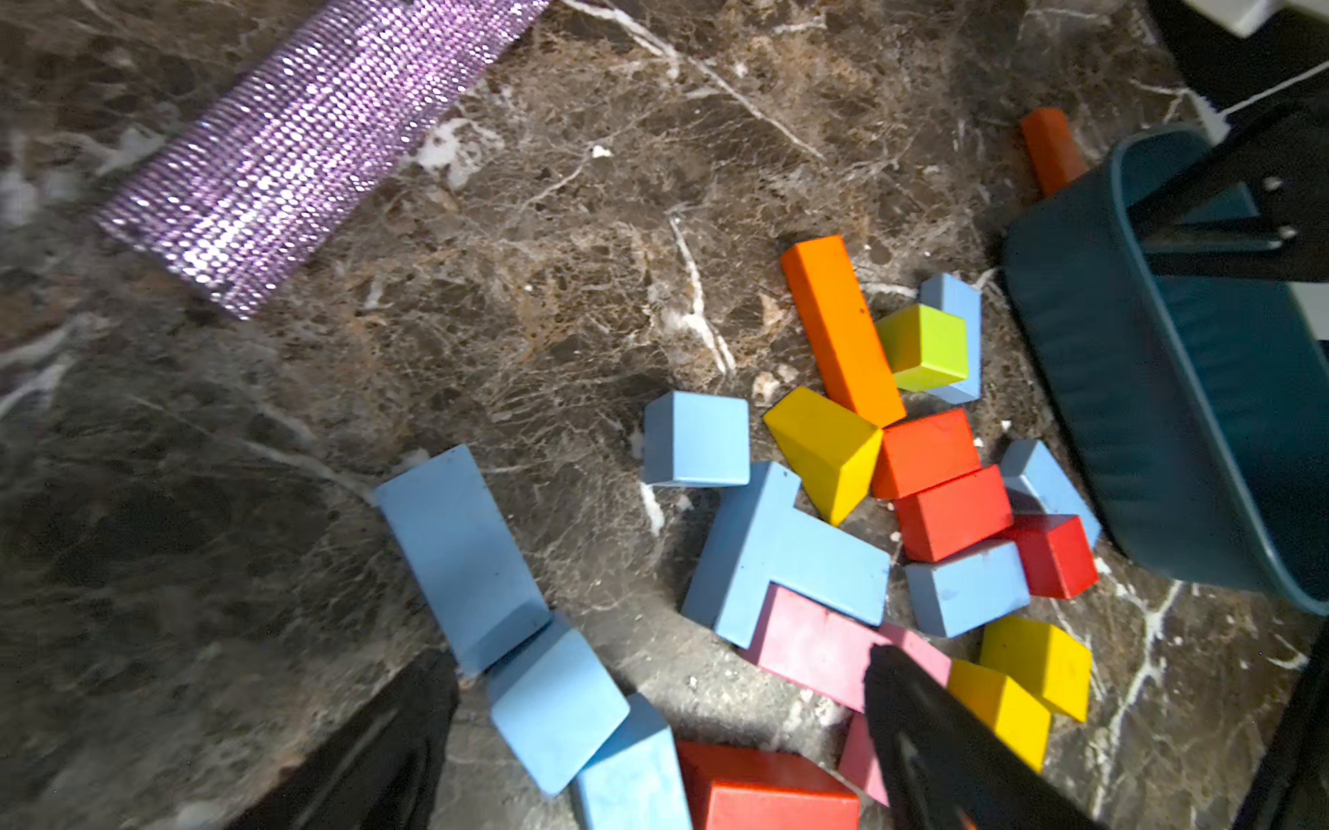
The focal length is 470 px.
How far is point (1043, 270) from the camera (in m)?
0.26
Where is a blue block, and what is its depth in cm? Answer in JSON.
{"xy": [445, 520], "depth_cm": 14.2}
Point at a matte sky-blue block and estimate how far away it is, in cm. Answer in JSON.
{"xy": [556, 698], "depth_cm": 12.9}
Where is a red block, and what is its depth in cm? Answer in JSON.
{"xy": [948, 517], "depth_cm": 21.6}
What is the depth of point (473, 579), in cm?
14.1
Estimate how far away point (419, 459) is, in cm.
15.6
